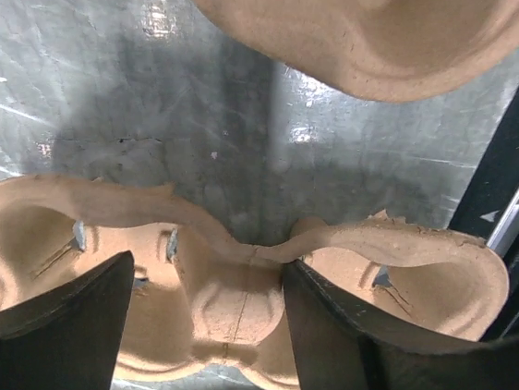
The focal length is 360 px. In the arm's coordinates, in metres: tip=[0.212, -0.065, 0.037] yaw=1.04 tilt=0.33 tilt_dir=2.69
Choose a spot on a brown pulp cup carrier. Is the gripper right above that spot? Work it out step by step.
Brown pulp cup carrier: at (208, 306)
Going straight down, the gripper lands at: (207, 264)
Offset right in the image ≈ 0.001 m
Offset up in the image ≈ -0.012 m
Image right, in the arm's axes = (cos(yaw), sin(yaw)) = (cos(1.04), sin(1.04)) = (0.506, 0.862)
Image up, in the arm's axes = (-sin(yaw), cos(yaw)) = (-0.862, 0.506)
Move = offset right * image right + offset up * image up = 0.001 * (0.506, 0.862) + (-0.012) * (-0.862, 0.506) = (0.011, -0.005) m
Target = tip + move = (0.212, -0.065) + (0.011, -0.005) = (0.223, -0.070) m
Distance to move = sqrt(0.011^2 + (-0.005)^2) = 0.012 m
Lined up (within 0.02 m)? 0.012 < 0.02, so yes
